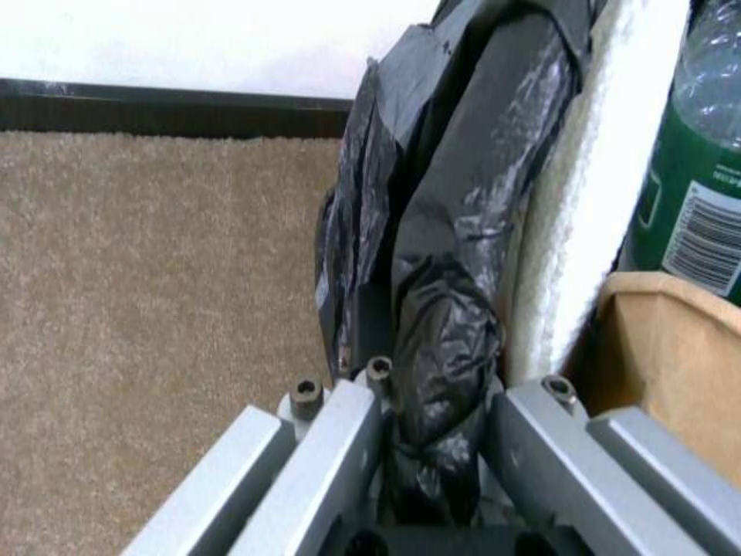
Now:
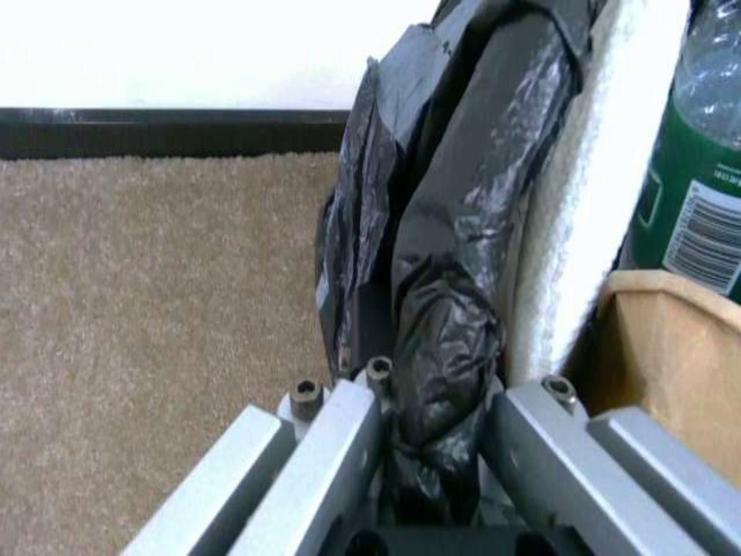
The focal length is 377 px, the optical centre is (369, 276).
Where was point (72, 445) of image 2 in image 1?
[61, 413]
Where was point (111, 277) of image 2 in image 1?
[101, 251]
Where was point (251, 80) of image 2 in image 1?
[243, 64]
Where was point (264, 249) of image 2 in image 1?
[253, 229]
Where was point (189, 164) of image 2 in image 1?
[180, 144]
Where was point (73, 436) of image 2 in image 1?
[62, 405]
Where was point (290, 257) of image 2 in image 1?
[279, 239]
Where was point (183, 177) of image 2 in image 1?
[174, 156]
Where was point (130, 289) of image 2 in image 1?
[119, 264]
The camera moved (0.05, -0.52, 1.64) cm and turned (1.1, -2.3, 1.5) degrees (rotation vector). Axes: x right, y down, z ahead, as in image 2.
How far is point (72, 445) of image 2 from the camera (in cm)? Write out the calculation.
Match in image 1: (61, 413)
Lens distortion: small, but non-square pixels can throw off triangulation
Depth by eye ≈ 31.6 cm
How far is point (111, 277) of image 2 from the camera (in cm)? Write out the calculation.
Match in image 1: (101, 251)
Lens distortion: small
Corrected for the turn = (101, 251) rotated by (-1.1, 2.3, -1.5) degrees = (123, 265)
Shift in x = 123 - 111 = 12 px
Pixels from centre = 123 - 369 = -246 px
Depth = (focal length * move right - pixels from centre * move ahead) / shift = (377 * 0.05 - (-246) * 1.64) / 12 = (18.85 - (-403.44)) / 12 = 422.29 / 12 = 35.2 cm
